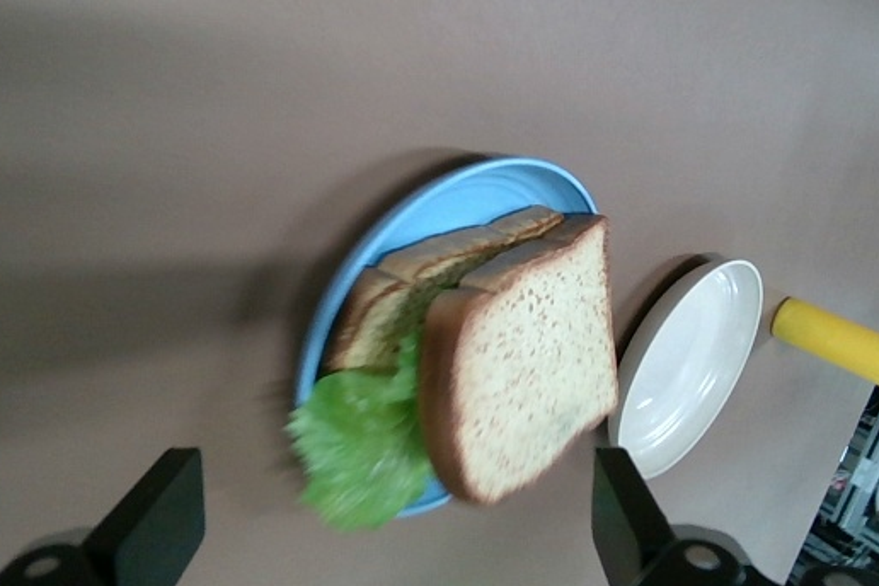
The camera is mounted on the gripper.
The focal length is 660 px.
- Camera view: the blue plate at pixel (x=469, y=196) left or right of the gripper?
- Right
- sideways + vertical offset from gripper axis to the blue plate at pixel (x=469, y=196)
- Right by 2.3 centimetres, up by 5.5 centimetres
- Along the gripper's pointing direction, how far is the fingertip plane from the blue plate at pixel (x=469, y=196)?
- 16.5 centimetres
